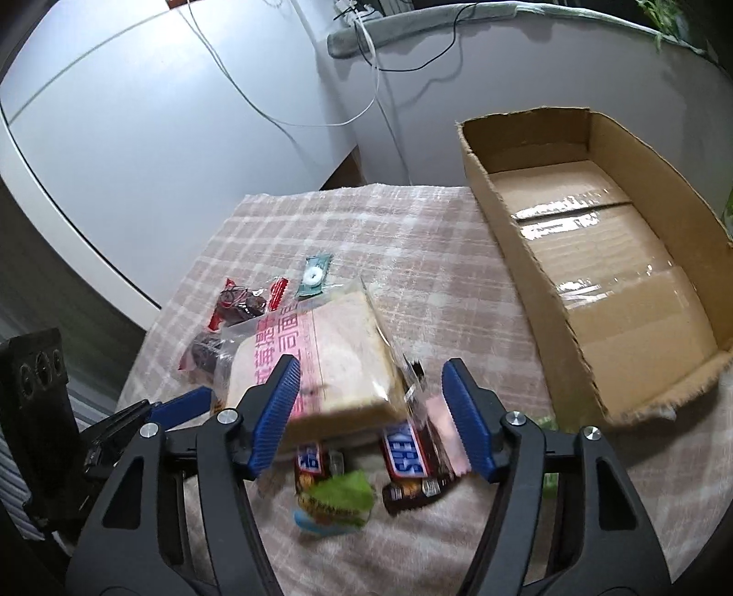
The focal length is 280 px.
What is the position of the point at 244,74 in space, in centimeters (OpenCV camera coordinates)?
(-22.4, -39.0, 36.6)

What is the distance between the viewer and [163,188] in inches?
12.17

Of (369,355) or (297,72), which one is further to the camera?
(297,72)

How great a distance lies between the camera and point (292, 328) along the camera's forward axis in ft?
0.517

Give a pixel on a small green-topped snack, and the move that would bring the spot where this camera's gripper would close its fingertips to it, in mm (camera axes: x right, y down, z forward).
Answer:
(337, 502), offset (-17, 71, -17)

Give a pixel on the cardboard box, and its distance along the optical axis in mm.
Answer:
(596, 257), 160 mm

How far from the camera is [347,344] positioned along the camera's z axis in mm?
140

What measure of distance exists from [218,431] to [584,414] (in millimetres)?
132

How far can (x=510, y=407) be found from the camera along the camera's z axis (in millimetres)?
135

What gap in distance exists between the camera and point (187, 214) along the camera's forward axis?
1.162ft

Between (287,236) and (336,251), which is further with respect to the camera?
(287,236)

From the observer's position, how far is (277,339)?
6.13 inches

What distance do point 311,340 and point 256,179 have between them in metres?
0.422

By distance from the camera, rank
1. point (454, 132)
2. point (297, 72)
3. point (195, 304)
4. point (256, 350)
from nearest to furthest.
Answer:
point (256, 350), point (195, 304), point (297, 72), point (454, 132)

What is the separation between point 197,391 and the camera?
159mm

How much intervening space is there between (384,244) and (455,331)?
10.4 centimetres

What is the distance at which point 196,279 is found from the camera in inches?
12.82

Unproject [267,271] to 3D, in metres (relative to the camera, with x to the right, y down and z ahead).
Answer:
(-0.104, -0.019, 0.279)

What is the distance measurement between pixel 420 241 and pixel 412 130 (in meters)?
0.521

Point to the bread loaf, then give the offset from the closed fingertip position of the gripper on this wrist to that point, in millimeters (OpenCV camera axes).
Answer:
[321,367], offset (-24, 2, 6)
